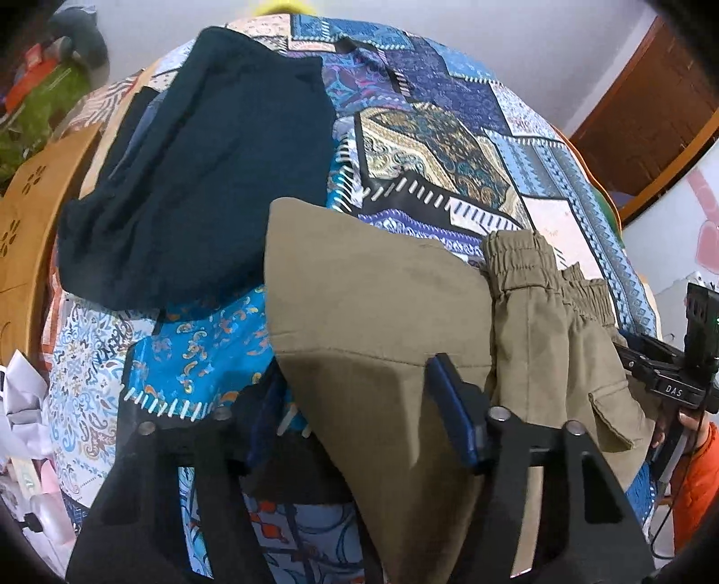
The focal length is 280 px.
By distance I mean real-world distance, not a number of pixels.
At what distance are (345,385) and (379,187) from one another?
0.149 meters

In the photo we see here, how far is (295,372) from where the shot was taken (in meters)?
0.102

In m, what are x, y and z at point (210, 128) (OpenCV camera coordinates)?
(-0.141, -0.152, 0.200)

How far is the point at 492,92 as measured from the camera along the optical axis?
0.380 metres

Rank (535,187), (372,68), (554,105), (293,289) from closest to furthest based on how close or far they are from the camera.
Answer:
(293,289)
(535,187)
(372,68)
(554,105)

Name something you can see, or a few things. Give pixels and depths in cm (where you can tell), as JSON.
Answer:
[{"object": "wooden headboard", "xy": [27, 215]}, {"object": "dark teal garment", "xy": [202, 165], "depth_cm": 19.6}]

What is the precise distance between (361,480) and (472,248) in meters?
0.183

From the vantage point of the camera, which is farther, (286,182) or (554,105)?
(554,105)

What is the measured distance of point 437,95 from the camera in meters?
0.381

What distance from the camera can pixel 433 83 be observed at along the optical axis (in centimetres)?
38.2

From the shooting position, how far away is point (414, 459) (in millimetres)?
92

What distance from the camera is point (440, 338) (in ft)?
0.407

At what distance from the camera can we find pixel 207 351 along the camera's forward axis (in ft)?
0.567

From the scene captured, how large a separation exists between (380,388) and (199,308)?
0.571 ft

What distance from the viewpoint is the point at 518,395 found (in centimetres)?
11.7

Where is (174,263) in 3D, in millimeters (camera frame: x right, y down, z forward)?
(-141, -20, 174)

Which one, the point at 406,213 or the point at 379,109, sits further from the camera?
the point at 379,109

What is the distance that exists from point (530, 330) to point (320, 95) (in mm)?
306
